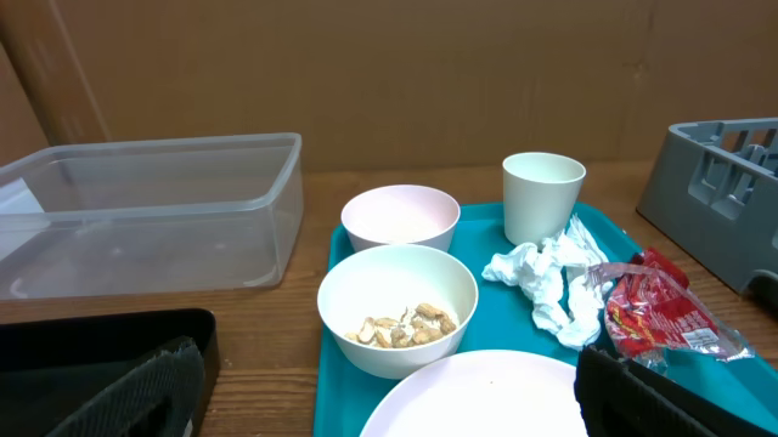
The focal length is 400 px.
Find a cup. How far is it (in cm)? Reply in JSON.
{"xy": [541, 208], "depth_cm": 36.1}
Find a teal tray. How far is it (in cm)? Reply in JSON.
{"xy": [736, 384], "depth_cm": 26.4}
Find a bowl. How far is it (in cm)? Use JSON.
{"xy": [395, 277], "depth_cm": 33.1}
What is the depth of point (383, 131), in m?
0.582
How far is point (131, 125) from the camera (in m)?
0.584
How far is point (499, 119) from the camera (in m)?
0.575
